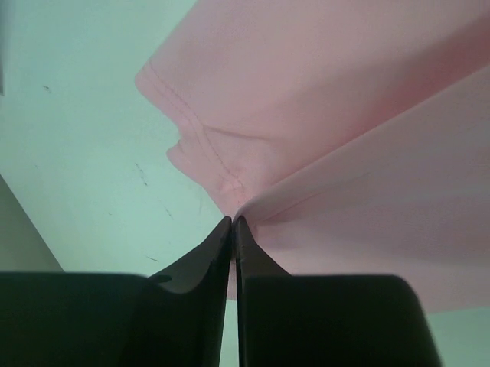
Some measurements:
What's the lateral misalignment of the pink cloth @ (331, 118) relative to the jaws? Report lengths in cm. Digits only. Count right as positive.
5.0

Along the direction of approach, how far does the pink cloth @ (331, 118) lie ahead of the tips? Report lengths in cm. Digits only.
4.3

